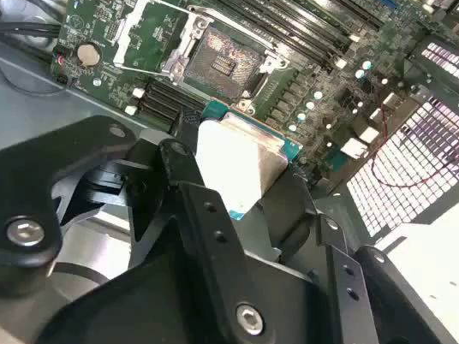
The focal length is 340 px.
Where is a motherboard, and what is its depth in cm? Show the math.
Position in the image: (303, 48)
Edges: (53, 74), (404, 74)
Size in pixels = 404 − 53 = 351 px
True size ≈ 33.3 cm
Distance = focal length × true size ÷ size in pixels = 340 × 33.3 ÷ 351 = 32.3 cm
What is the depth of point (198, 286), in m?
0.07
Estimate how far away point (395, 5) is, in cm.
27.7
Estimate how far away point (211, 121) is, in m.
0.13
